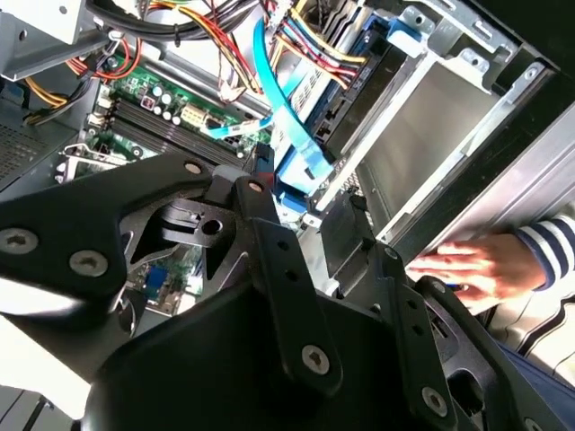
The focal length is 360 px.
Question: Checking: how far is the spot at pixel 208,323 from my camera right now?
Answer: Close to 2.7 inches.

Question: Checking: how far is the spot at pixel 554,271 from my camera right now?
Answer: Close to 15.5 inches.

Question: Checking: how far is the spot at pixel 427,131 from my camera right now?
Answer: Close to 10.6 inches.

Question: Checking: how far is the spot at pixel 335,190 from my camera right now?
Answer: Close to 8.7 inches.

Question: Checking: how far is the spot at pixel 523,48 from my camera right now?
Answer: Close to 6.3 inches.

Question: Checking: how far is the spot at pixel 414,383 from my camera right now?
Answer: Close to 2.7 inches.

